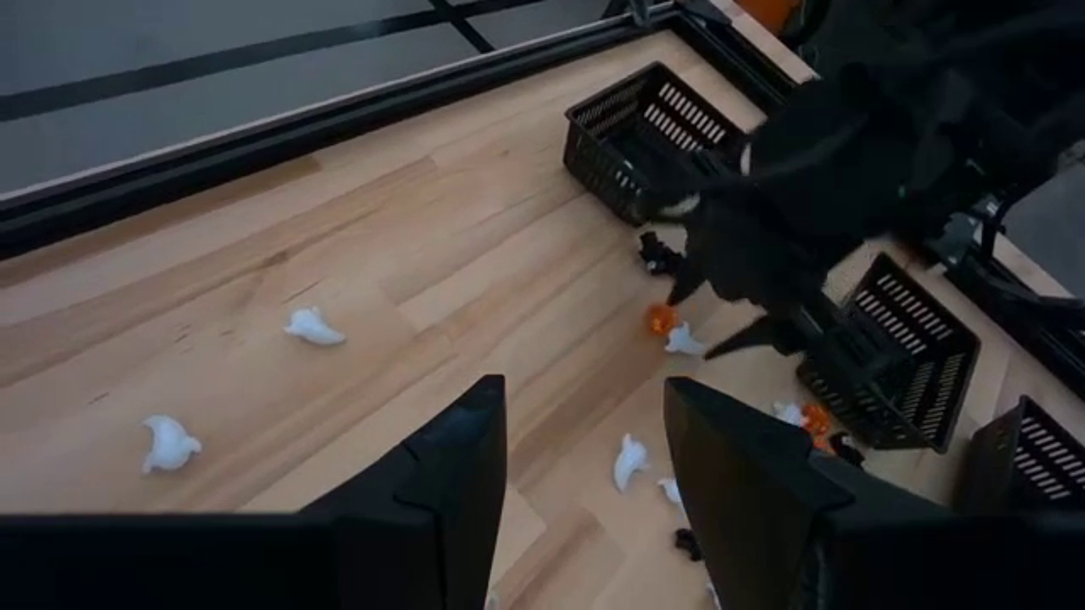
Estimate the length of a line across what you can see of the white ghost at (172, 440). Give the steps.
True span: about 2.4 cm
Edges: (172, 419), (172, 470)
Span in pixels = 470 - 419 = 51 px
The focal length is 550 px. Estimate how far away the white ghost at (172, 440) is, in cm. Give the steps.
Distance from the camera = focal length * true span / span in pixels = 550 * 2.4 / 51 = 25.9 cm
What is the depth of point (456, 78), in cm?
46.1
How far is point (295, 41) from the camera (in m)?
1.64
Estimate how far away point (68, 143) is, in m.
1.24
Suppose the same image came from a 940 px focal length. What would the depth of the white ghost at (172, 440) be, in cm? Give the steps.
Distance from the camera = focal length * true span / span in pixels = 940 * 2.4 / 51 = 44.2 cm
